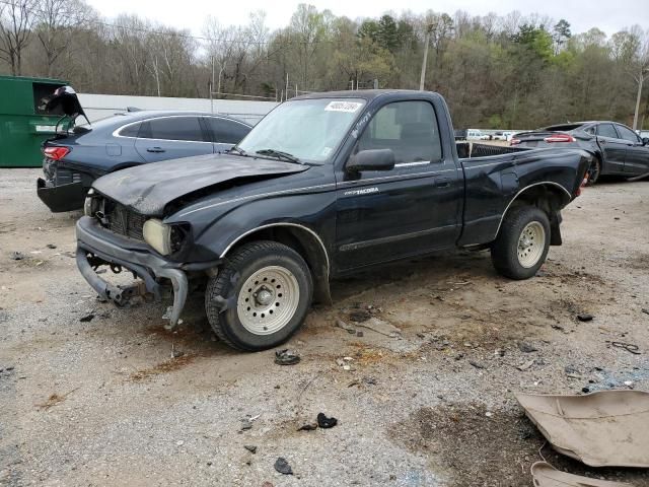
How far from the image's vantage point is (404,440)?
298cm

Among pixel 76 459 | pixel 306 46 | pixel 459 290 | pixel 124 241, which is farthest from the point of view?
pixel 306 46

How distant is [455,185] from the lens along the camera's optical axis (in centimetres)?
499

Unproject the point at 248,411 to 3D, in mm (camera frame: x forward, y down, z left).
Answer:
(3246, 1021, 460)

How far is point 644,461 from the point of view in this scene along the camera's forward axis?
8.89 ft

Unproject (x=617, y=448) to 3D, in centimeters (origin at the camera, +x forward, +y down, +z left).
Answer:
(281, 108, -154)

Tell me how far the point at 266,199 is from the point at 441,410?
1.85 metres

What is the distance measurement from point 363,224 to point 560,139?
10.6 meters

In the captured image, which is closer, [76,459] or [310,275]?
[76,459]

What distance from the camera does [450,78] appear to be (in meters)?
79.8

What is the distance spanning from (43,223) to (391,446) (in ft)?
23.9

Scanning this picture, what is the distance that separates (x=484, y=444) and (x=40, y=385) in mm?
2826

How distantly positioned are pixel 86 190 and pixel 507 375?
6.13m

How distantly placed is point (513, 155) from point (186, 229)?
3607 millimetres

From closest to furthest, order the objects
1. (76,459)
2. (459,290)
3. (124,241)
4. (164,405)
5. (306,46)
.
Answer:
(76,459) < (164,405) < (124,241) < (459,290) < (306,46)

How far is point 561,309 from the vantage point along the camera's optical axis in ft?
16.8

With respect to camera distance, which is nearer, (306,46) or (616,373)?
(616,373)

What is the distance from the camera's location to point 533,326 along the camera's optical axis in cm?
469

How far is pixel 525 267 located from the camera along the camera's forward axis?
594 centimetres

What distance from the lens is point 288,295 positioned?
13.4 feet

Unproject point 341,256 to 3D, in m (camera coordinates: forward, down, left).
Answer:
(4.33, 0.10, -0.14)

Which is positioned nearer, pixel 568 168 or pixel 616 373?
pixel 616 373

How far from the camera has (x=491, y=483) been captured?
265 centimetres
